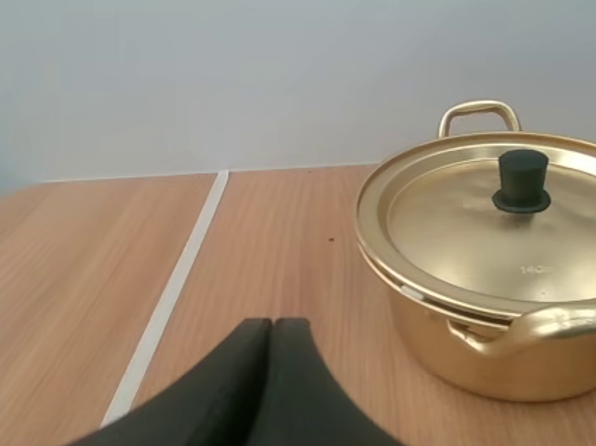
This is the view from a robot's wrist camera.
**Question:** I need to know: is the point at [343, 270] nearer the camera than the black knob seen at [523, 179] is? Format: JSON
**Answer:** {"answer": false}

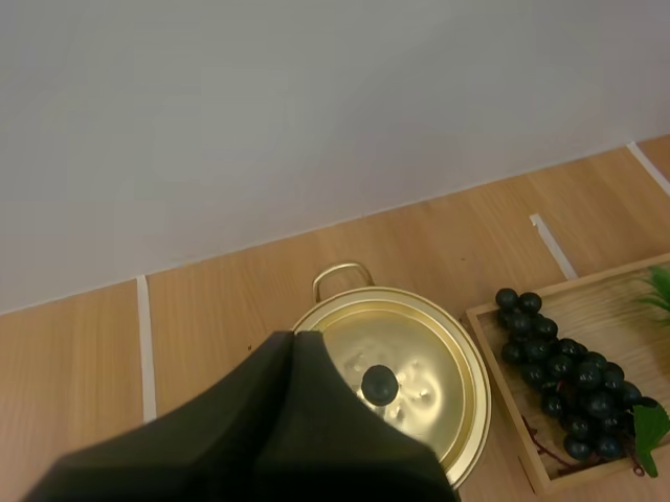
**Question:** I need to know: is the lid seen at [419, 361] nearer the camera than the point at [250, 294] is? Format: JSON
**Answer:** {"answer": true}

